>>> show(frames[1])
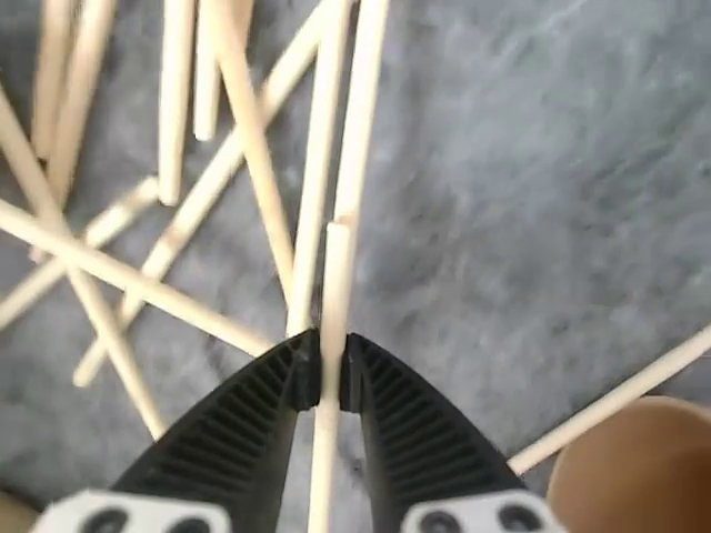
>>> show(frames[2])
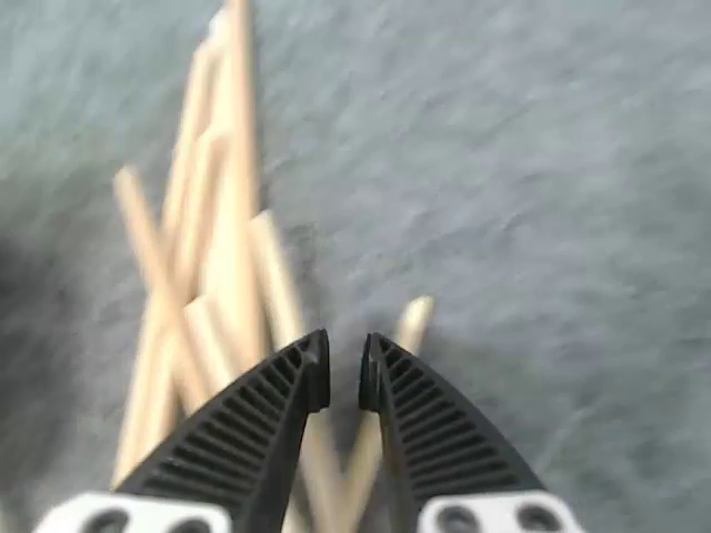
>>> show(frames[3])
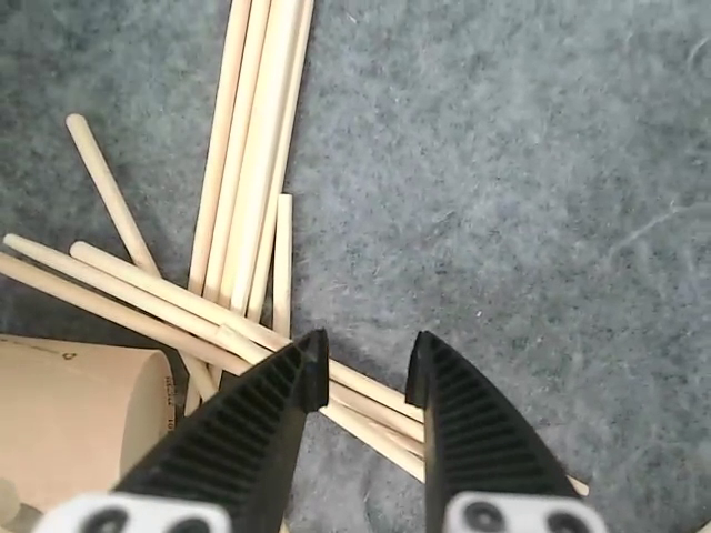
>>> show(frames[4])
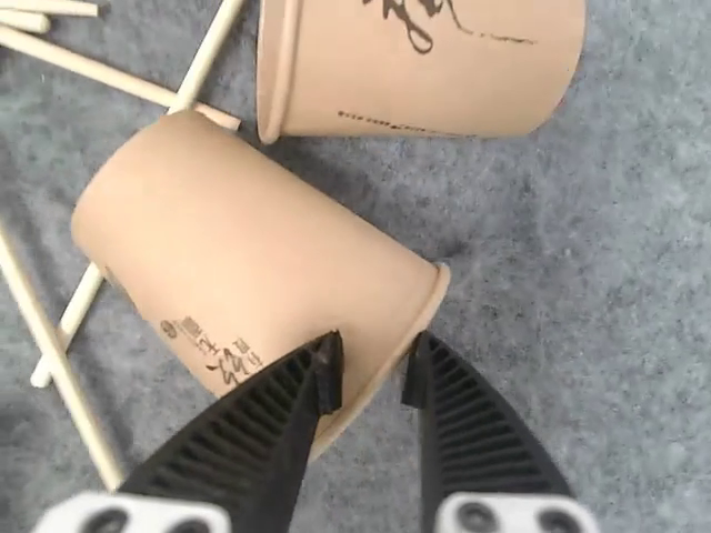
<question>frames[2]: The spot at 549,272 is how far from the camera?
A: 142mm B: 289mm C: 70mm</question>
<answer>A: 142mm</answer>
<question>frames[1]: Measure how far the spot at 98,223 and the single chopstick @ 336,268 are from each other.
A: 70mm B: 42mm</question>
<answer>A: 70mm</answer>
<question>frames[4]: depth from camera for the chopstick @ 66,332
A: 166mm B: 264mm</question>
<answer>A: 166mm</answer>
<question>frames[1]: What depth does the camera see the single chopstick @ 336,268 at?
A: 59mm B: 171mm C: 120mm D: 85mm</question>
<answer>C: 120mm</answer>
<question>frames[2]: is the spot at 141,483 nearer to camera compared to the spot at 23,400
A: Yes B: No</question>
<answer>A: Yes</answer>
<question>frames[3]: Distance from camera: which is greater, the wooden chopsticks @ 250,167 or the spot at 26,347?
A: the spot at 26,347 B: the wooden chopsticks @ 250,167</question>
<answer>B: the wooden chopsticks @ 250,167</answer>
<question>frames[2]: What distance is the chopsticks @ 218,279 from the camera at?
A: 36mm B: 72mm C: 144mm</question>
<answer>C: 144mm</answer>
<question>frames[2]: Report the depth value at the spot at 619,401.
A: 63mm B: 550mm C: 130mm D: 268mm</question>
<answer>C: 130mm</answer>
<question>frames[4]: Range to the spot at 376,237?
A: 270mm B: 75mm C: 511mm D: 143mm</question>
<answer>D: 143mm</answer>
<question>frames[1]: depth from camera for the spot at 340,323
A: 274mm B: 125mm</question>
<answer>B: 125mm</answer>
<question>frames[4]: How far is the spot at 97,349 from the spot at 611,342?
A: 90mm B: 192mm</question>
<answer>B: 192mm</answer>
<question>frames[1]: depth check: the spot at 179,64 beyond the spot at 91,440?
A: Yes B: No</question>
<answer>B: No</answer>
